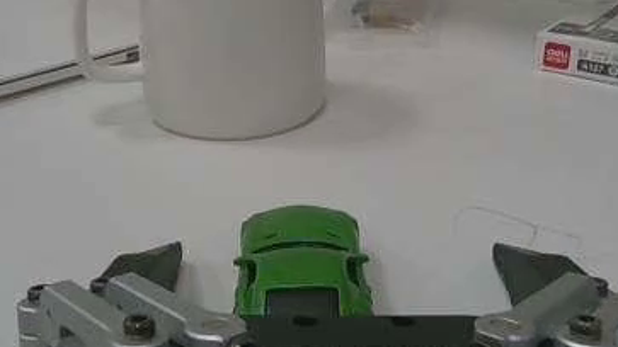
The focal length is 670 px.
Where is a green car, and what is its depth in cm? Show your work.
Location: (300, 262)
Edge pixels: (235, 261), (366, 261)
Apparent span = 366 − 235 = 131 px
True span ≈ 3.6 cm
Distance = focal length × true span ÷ apparent span = 670 × 3.6 ÷ 131 = 18.4 cm
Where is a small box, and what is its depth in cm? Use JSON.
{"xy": [610, 45], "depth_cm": 36.8}
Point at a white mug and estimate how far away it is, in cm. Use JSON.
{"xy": [232, 16], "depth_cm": 28.8}
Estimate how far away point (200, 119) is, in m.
0.305
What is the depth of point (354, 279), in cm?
18.1
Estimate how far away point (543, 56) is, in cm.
39.3
